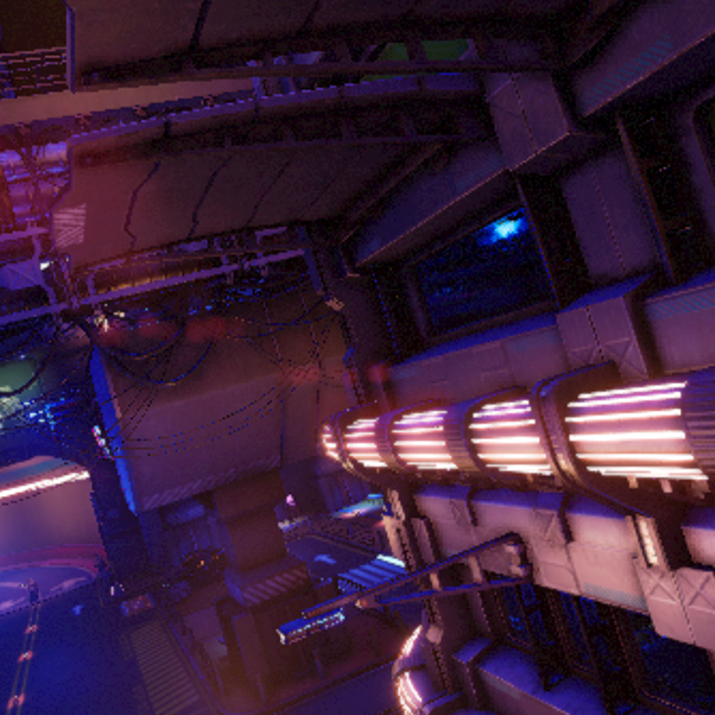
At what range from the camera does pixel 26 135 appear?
1629cm

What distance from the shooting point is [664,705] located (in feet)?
27.0

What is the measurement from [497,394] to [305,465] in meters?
51.3

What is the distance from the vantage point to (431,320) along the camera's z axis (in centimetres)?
1067

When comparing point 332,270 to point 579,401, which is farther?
point 332,270

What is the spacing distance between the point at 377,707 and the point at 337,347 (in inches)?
463

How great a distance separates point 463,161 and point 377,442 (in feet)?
12.6

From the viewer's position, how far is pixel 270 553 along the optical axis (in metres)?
26.4

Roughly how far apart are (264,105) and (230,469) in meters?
20.6

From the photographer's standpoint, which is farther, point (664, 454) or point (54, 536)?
point (54, 536)

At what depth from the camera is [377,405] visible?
1108 cm

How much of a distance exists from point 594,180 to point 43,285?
1511 cm

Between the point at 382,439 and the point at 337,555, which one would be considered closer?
the point at 382,439

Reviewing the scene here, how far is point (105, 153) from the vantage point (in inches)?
224

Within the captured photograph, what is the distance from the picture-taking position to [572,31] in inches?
233

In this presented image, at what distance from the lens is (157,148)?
6086 millimetres

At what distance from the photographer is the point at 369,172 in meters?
8.75

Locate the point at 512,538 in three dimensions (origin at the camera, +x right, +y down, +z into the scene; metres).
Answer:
(1.84, 2.22, 8.79)

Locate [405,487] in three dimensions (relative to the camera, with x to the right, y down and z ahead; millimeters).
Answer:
(696, 2053, 11084)

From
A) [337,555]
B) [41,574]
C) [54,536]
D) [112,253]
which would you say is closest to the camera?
[112,253]

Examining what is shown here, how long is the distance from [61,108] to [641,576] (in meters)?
16.3

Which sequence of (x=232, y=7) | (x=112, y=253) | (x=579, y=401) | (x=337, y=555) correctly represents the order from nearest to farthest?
(x=232, y=7)
(x=579, y=401)
(x=112, y=253)
(x=337, y=555)

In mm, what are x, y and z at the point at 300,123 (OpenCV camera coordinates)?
(-574, -2248, 6544)
